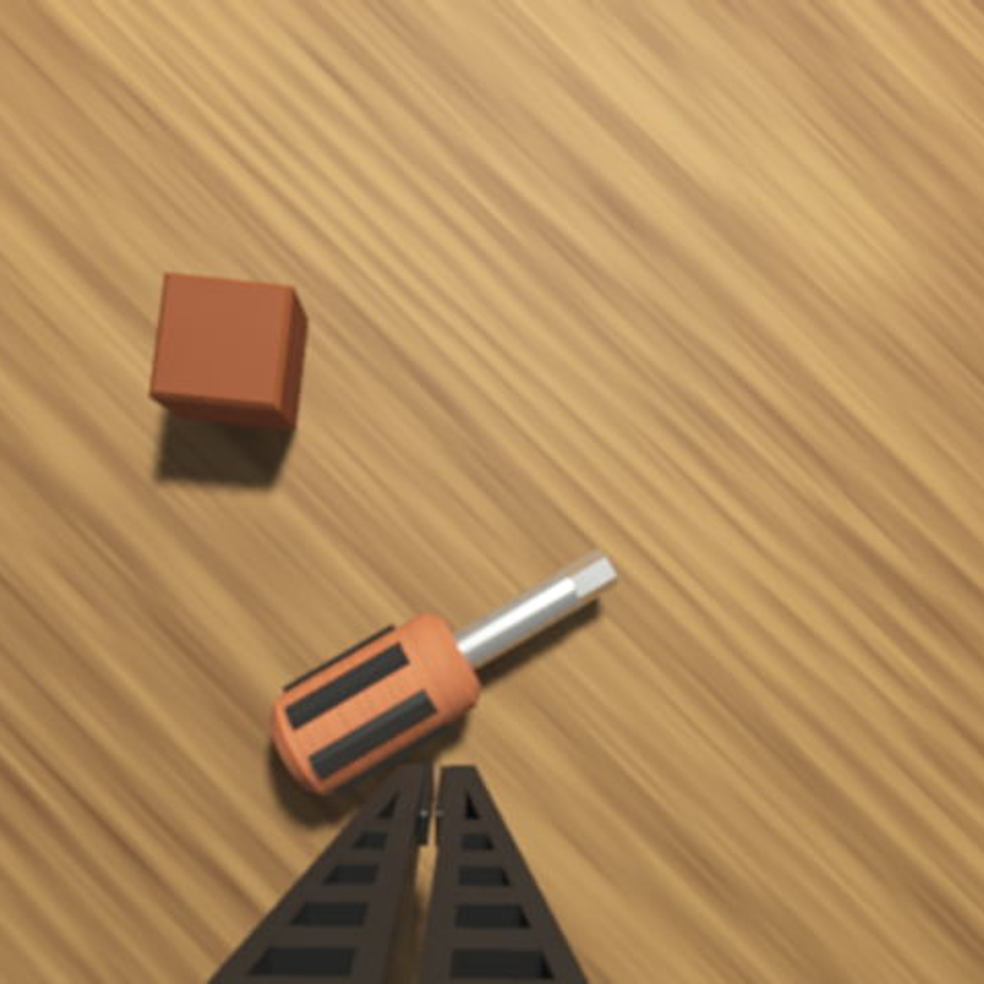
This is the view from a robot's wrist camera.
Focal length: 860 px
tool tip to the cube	9.4 centimetres.
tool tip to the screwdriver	2.9 centimetres.
